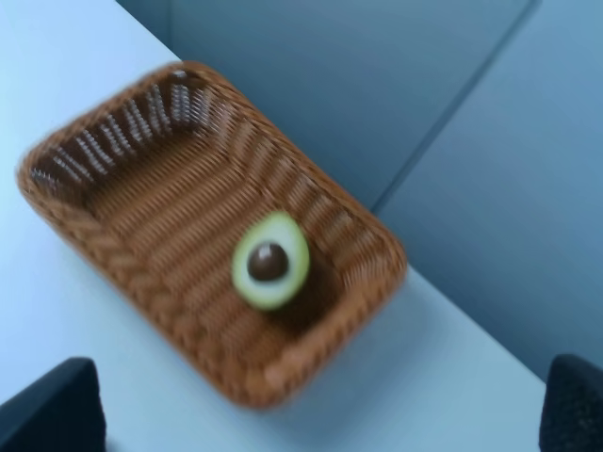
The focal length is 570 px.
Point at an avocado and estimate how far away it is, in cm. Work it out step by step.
Position in the image: (270, 261)
Edge pixels: (240, 294), (301, 233)
Span in the image = √((301 - 240)² + (294 - 233)²) = 86 px
Physical span ≈ 7.3 cm
Distance from the camera = focal length · physical span / span in the image = 570 · 7.3 / 86 = 48.4 cm
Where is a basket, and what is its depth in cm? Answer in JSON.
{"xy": [105, 245], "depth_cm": 45.2}
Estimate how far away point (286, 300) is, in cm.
49.7
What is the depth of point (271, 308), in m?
0.492
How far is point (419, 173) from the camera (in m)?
0.633
